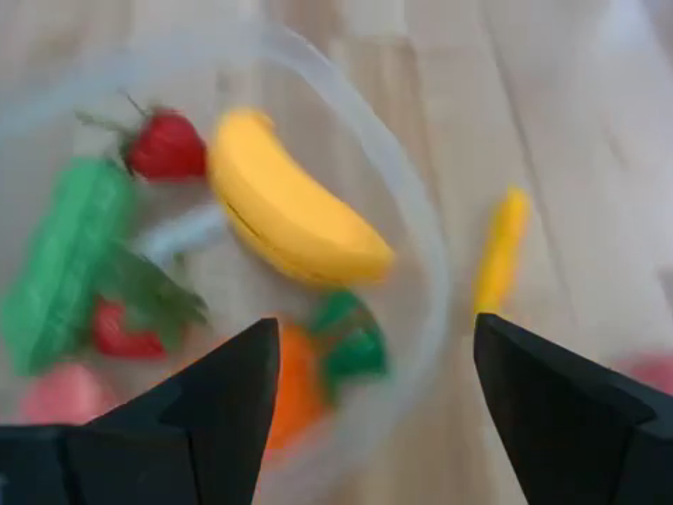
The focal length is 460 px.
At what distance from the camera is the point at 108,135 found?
229 mm

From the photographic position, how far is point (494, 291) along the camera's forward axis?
187 mm

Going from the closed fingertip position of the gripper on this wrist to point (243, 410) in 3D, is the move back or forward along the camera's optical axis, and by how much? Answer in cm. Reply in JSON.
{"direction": "back", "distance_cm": 3.1}

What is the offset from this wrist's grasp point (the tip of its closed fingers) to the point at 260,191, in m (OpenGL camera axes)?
(-0.038, 0.043, -0.060)

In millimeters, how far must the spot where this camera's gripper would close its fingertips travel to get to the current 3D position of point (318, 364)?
43

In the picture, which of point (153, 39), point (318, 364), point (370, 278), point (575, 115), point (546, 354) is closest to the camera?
point (546, 354)

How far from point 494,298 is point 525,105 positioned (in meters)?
0.11

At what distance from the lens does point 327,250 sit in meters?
0.17

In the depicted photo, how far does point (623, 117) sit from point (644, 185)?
4.1cm

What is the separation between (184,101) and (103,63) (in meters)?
0.06

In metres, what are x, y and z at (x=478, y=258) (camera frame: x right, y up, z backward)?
(0.063, -0.003, -0.201)

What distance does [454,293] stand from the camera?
0.19 meters

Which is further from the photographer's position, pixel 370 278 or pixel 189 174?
pixel 189 174

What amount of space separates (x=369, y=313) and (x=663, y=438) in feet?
0.34

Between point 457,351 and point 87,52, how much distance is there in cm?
25.1

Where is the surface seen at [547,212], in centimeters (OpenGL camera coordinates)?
(9.8, 1.8, -21.0)

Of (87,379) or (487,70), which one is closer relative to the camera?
(87,379)

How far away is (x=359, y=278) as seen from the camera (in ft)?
0.57

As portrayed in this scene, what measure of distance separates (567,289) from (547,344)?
12.3 centimetres

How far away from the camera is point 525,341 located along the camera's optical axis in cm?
8.9

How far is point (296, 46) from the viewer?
25.2cm

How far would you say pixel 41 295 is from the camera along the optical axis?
0.16 metres

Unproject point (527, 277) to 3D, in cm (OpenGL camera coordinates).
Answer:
(8.3, -1.1, -19.8)

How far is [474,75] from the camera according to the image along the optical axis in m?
0.24

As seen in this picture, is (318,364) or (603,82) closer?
(318,364)

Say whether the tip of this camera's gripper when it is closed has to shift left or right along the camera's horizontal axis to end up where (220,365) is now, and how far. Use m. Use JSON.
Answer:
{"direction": "left", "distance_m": 0.029}

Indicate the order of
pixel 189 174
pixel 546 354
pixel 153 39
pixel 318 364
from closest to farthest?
pixel 546 354
pixel 318 364
pixel 189 174
pixel 153 39
